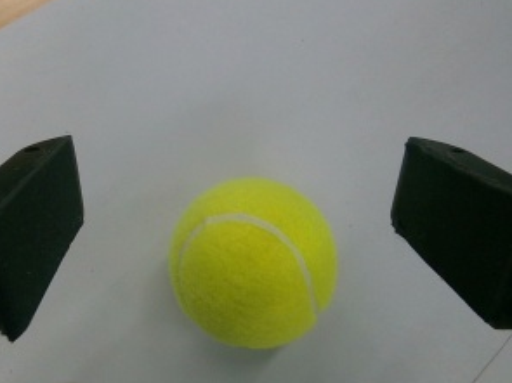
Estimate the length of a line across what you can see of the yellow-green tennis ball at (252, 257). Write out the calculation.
Physical span ≈ 6.1 cm
Edges: (252, 179), (252, 347)
Span in the image = 347 - 179 = 168 px
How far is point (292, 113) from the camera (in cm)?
21.0
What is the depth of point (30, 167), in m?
0.080
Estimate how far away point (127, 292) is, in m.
0.176
